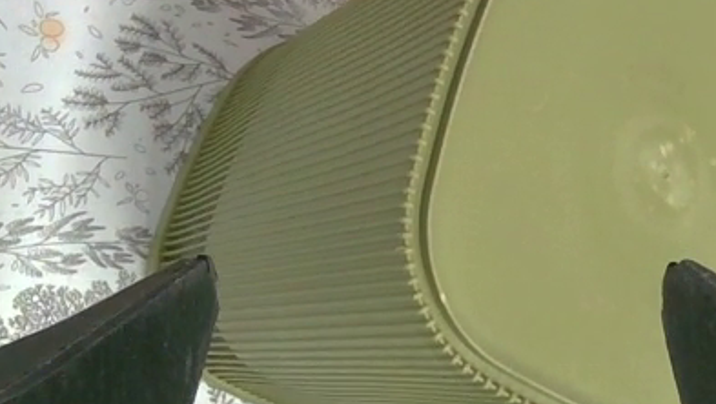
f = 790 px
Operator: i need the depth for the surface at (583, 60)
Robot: 271 mm
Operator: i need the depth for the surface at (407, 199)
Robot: 237 mm
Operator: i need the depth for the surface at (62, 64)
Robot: 489 mm
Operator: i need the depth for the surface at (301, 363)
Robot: 318 mm
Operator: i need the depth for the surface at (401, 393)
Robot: 274 mm
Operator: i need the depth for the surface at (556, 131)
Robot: 263 mm
